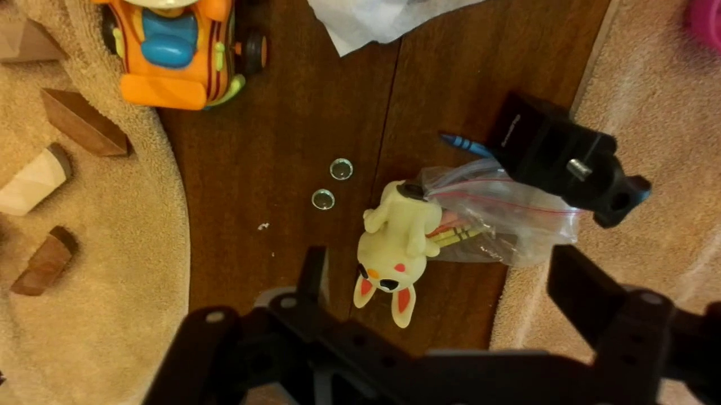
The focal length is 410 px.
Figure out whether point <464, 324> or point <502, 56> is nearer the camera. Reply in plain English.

point <502, 56>

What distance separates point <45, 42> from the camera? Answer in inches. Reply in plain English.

Point <45, 42> sits about 10.1 inches away.

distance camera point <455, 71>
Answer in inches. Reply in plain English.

Depth: 12.1 inches.

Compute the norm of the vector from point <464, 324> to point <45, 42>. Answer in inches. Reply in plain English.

I'd say 16.5 inches.

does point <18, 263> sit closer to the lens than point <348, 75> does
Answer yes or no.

No

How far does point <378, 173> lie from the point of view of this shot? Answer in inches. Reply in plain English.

Estimated at 13.6 inches.

